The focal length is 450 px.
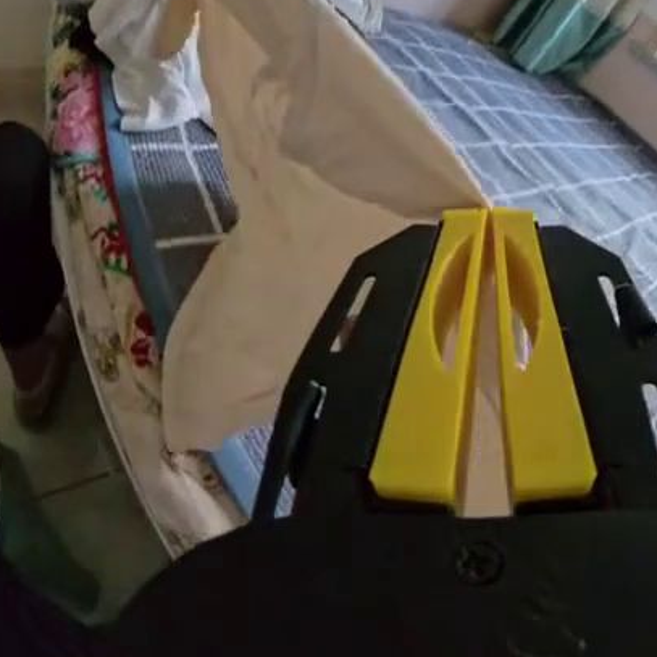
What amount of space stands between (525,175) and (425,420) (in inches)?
45.39

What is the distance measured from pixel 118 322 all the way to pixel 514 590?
55.3 centimetres

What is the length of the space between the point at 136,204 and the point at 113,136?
0.141m

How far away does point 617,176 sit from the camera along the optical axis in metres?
1.289

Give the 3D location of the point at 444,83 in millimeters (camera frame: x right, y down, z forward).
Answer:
(320, -746, 1223)

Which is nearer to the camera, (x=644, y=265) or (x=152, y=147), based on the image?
(x=152, y=147)

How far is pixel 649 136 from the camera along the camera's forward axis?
1.535m

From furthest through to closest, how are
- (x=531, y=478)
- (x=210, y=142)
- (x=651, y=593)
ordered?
(x=210, y=142), (x=531, y=478), (x=651, y=593)

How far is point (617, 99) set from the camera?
5.260ft

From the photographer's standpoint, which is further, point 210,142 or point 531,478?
point 210,142

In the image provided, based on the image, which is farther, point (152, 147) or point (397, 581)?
point (152, 147)

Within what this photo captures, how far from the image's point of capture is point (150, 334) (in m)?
0.530

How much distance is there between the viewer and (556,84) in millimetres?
1670

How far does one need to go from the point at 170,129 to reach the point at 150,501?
538mm

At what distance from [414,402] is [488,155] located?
1115mm

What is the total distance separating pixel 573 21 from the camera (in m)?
1.460

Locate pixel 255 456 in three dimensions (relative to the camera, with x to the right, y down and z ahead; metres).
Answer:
(-0.079, 0.130, 0.483)

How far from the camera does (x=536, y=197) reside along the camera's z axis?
0.985 metres

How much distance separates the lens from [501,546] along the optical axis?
51 mm

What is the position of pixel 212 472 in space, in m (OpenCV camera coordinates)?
(-0.125, 0.147, 0.476)

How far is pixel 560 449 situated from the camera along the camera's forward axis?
0.204ft

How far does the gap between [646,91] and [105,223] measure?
2.115 meters

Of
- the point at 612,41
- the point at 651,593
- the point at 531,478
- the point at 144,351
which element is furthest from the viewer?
the point at 612,41
